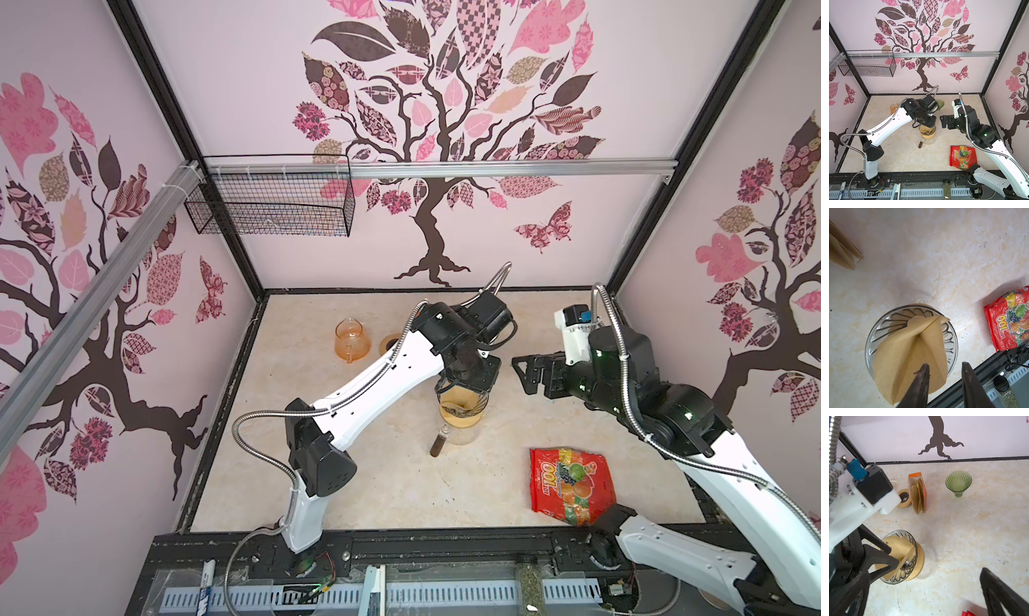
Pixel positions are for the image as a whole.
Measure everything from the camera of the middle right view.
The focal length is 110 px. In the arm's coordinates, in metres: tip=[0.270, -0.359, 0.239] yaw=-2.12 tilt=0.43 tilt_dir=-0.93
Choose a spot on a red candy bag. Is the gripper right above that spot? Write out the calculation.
Red candy bag: at (1017, 320)
Spot straight below the gripper: (929, 319)
Error right in the image ~ 0.245 m
Error up in the image ~ -0.005 m
Image right, in the arm's axes = (cos(yaw), sin(yaw)) = (cos(-2.12), sin(-2.12)) = (-0.522, -0.853)
Image up, in the arm's axes = (-sin(yaw), cos(yaw)) = (0.853, -0.522)
Move = error right * image right + error up * image up = 0.245 * (-0.522, -0.853) + (-0.005) * (0.853, -0.522) = (-0.132, -0.206) m
New position = tip + move = (0.270, -0.359) + (-0.132, -0.206) = (0.138, -0.565) m
Distance to move = sqrt((-0.132)**2 + (-0.206)**2) = 0.245 m
Lined up (within 0.02 m)? 0.245 >= 0.02, so no
